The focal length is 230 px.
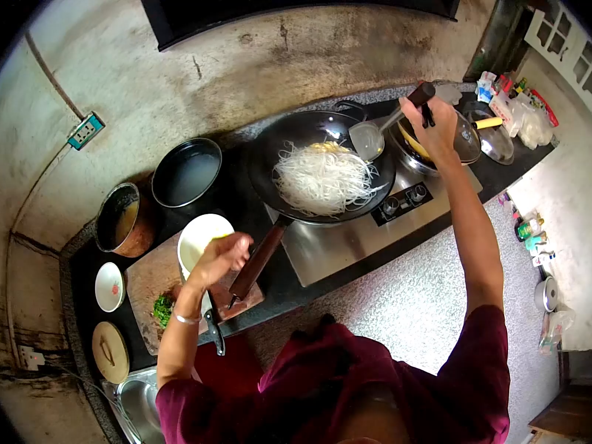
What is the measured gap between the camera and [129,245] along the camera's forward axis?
0.550 meters

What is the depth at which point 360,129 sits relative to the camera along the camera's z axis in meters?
0.560

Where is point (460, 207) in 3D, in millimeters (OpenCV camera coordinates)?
(226, -24, 254)

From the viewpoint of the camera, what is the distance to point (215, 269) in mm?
336

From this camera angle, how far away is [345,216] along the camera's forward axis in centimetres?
51.4

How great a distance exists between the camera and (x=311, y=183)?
0.544 m

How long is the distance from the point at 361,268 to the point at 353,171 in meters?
0.259

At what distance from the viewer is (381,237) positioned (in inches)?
35.24

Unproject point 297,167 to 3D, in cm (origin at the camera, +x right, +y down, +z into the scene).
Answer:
(0.4, -14.5, 58.7)

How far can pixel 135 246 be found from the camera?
1.922 feet

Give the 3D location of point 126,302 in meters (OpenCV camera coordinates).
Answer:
(-0.633, 0.281, 0.624)

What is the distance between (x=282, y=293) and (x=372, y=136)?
1.576 ft

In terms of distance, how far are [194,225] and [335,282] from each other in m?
0.410

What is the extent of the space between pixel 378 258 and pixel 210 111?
2.164ft

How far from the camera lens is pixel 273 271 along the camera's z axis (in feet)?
1.928

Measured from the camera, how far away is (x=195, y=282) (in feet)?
1.082
